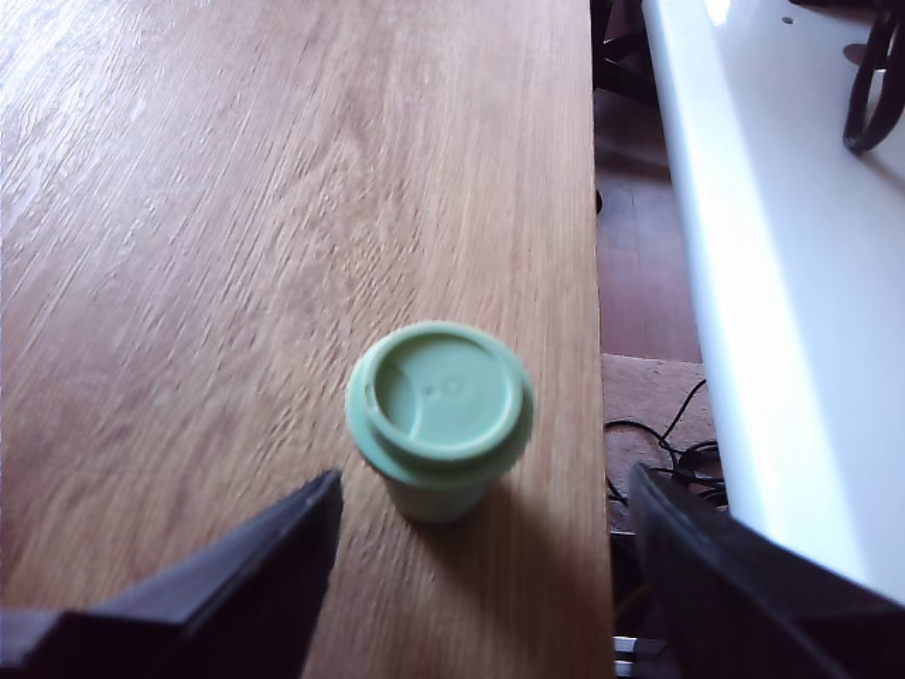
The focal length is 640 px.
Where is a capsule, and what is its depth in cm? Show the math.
Position in the image: (440, 410)
Endpoints: (368, 463), (519, 361)
Apparent size = √((519 - 368)² + (463 - 361)²) = 182 px
True size ≈ 3.4 cm
Distance = focal length × true size / apparent size = 640 × 3.4 / 182 = 12.0 cm
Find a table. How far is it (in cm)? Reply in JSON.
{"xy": [212, 212], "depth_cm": 20.0}
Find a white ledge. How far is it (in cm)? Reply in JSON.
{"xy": [792, 283], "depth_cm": 19.3}
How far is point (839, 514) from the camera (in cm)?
15.2
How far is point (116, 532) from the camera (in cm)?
14.2
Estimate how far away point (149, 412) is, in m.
0.16
